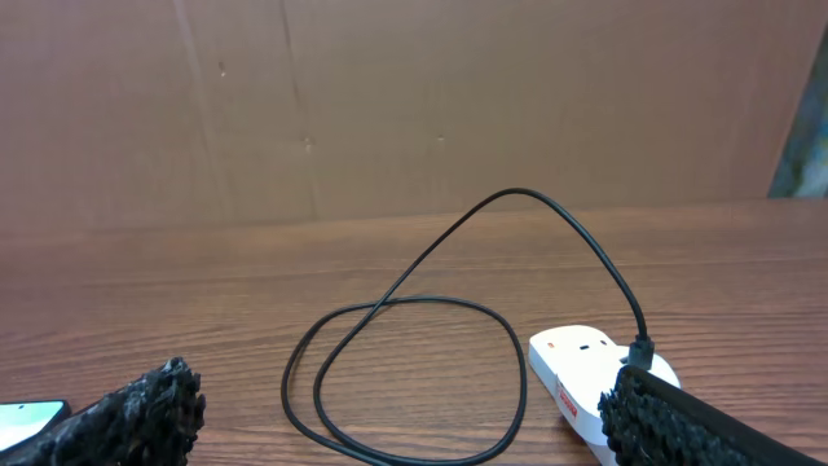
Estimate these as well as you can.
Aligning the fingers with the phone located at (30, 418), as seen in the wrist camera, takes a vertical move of 19 cm down.
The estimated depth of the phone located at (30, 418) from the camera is 32 cm.
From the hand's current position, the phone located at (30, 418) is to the left.
